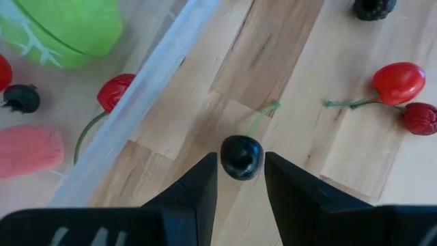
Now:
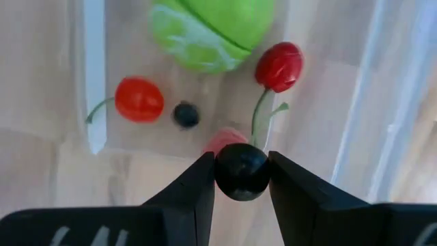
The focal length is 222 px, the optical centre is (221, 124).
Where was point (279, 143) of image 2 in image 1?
[173, 170]
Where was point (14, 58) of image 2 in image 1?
out of view
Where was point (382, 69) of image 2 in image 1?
[276, 116]
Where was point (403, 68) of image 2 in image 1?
[294, 119]
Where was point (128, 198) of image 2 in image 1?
out of view
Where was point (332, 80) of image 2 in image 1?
[231, 117]
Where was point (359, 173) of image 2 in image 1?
[251, 217]
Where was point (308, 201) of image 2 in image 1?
on the gripper
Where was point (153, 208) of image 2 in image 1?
on the gripper
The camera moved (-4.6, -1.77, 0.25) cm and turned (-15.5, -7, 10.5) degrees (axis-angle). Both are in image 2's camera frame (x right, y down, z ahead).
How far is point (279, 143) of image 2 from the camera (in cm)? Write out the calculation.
Same point in image 1: (173, 170)
Lens distortion: small
Without the rotation = (173, 170) rotated by (15.5, 7, -10.5) degrees = (205, 114)
Shift in x = 205 - 279 = -74 px
Pixels from centre = 205 - 221 = -16 px
Depth = (focal length · move right - pixels from centre · move ahead) / shift = (222 · (-4.6) - (-16) · 0.25) / (-74) = (-1021.2 - (-4)) / (-74) = -1017.2 / (-74) = 13.7 cm
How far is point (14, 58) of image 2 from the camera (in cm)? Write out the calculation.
Same point in image 1: out of view, so can't triangulate
Estimated depth ≈ 13.0 cm
